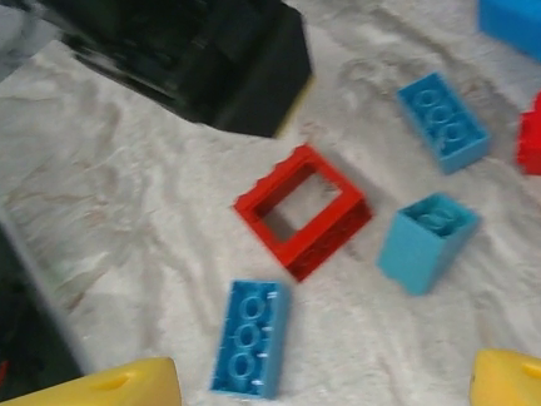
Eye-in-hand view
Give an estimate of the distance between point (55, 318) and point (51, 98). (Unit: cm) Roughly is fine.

23

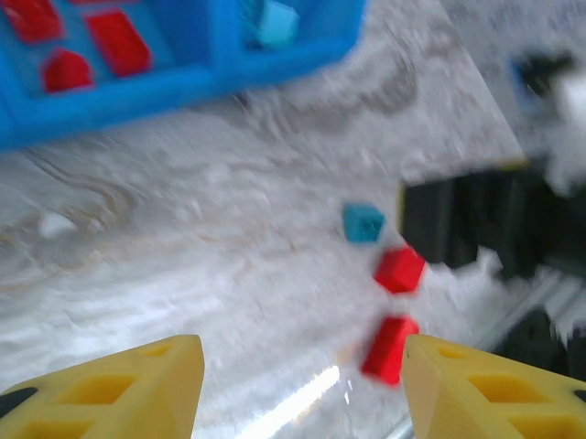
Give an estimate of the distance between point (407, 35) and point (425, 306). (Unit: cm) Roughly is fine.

37

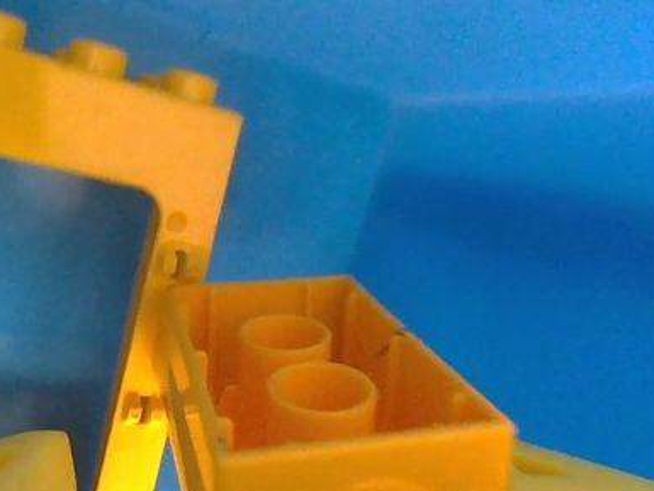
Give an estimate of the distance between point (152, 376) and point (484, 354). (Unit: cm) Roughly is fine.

6

